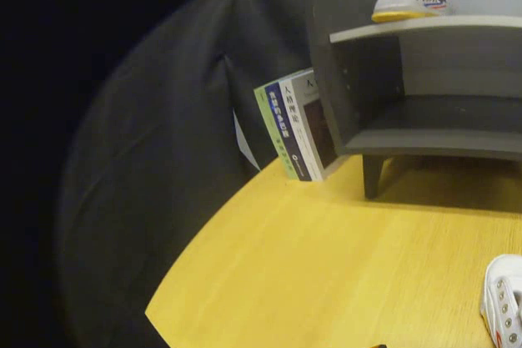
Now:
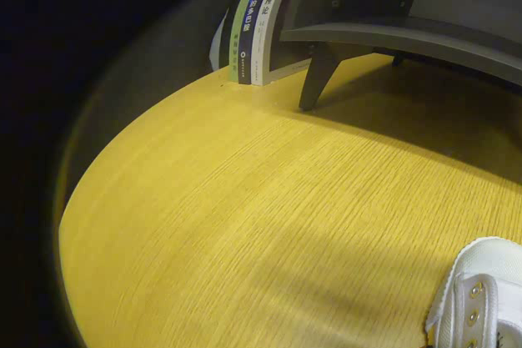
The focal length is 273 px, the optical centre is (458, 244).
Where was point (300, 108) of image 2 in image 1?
[366, 198]
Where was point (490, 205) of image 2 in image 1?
[508, 234]
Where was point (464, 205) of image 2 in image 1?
[492, 238]
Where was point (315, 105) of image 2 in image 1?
[376, 194]
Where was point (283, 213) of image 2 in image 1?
[389, 266]
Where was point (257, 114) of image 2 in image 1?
[335, 207]
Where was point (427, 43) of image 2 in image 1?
[433, 149]
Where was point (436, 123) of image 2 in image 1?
[460, 187]
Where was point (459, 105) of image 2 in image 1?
[471, 166]
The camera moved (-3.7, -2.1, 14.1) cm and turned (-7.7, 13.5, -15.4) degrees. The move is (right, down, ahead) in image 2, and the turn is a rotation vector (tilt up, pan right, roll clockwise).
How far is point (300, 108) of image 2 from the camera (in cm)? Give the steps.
Same point in image 1: (366, 198)
Lens distortion: too large to triangulate
Depth ≈ 23.8 cm
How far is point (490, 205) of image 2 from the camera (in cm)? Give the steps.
Same point in image 1: (508, 234)
Lens distortion: too large to triangulate
Depth ≈ 22.8 cm
